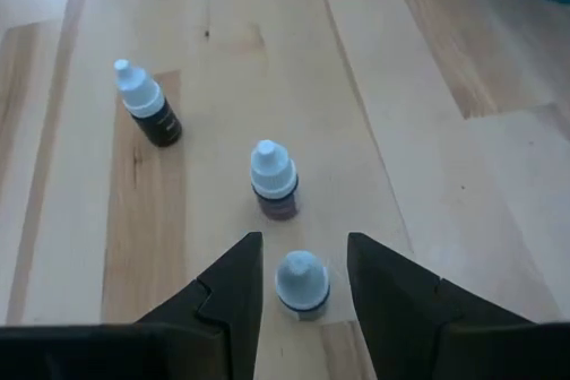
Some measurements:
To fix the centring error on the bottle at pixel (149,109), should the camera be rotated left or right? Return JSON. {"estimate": "left"}
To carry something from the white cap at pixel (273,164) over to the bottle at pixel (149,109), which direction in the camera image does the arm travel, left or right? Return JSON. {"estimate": "left"}
